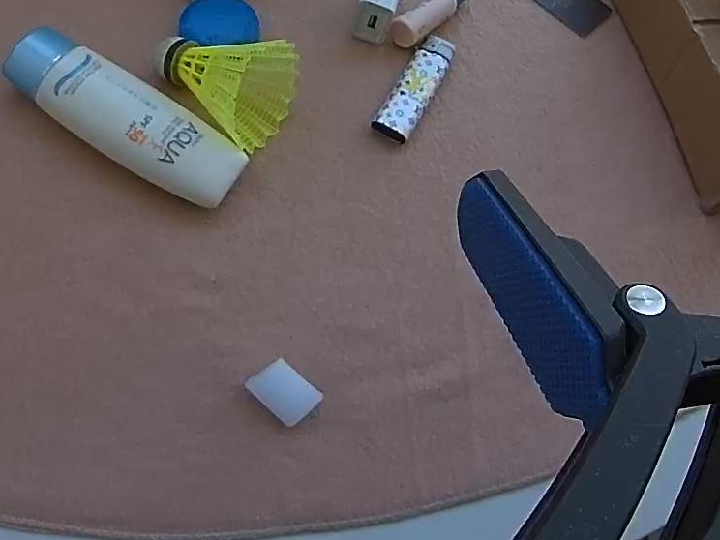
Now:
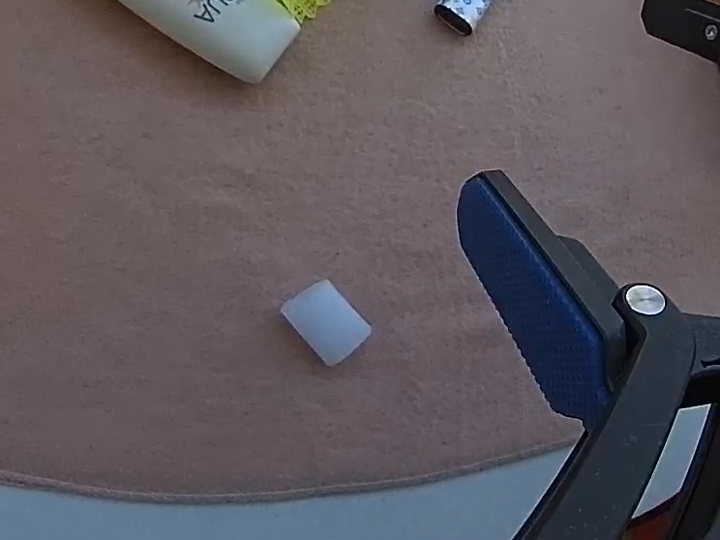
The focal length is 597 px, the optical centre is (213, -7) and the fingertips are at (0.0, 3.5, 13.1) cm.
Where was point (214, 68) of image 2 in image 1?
[179, 198]
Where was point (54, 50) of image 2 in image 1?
[50, 191]
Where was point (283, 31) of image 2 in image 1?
[233, 163]
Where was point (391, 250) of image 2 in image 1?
[338, 330]
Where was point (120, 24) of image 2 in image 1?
[101, 168]
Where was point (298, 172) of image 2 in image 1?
[255, 273]
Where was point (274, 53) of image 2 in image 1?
[228, 182]
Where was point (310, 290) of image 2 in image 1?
[269, 367]
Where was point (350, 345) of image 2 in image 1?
[305, 410]
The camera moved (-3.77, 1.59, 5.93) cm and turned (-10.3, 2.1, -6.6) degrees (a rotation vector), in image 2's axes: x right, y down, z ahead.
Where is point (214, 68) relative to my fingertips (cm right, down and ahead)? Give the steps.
In image 1: (179, 198)
Lens distortion: small
With the camera's turn undone = (179, 198) rotated by (10.3, -2.1, 6.6) degrees = (142, 78)
Disparity in x = 142 - 214 = -72 px
Pixels from centre = 142 - 213 = -71 px
Depth = (focal length * move right - pixels from centre * move ahead) / disparity = (597 * (-3.77) - (-71) * 5.93) / (-72) = (-2250.69 - (-421.03)) / (-72) = -1829.66 / (-72) = 25.4 cm
Right of the camera = (x - centre x) * depth / focal length = (214 - 213) * 25.4 / 597 = 0.0 cm
Down from the camera = (y - centre y) * depth / focal length = (68 - (-7)) * 25.4 / 597 = 3.2 cm
Offset = (right, down, depth) - fingertips = (0.0, 3.2, 25.4) - (0.0, 3.5, 13.1) = (0.0, -0.3, 12.3) cm
If I closed now, would that point be between the fingertips? no
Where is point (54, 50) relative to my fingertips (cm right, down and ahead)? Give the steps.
In image 1: (50, 191)
Lens distortion: too large to triangulate
Depth ~ 24.9 cm
Right of the camera ~ -6.8 cm
Down from the camera ~ 2.4 cm
Offset = (right, down, depth) - fingertips = (-6.8, 2.4, 24.9) - (0.0, 3.5, 13.1) = (-6.8, -1.1, 11.8) cm
If I closed now, would that point be between the fingertips? no
